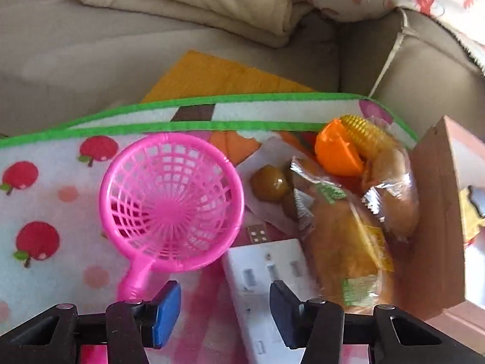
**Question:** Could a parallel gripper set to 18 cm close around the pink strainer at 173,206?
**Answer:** yep

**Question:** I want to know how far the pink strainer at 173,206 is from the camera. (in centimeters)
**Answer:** 19

